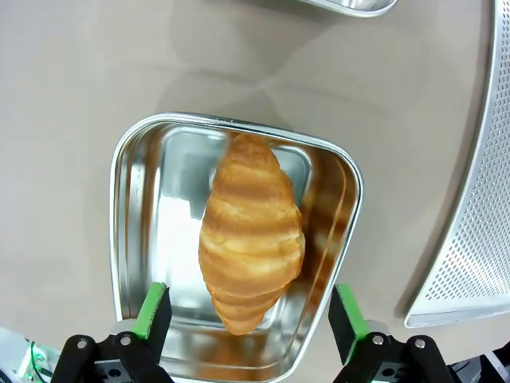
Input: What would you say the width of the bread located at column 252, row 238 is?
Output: 6.3 cm
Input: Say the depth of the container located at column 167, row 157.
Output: 17.7 cm
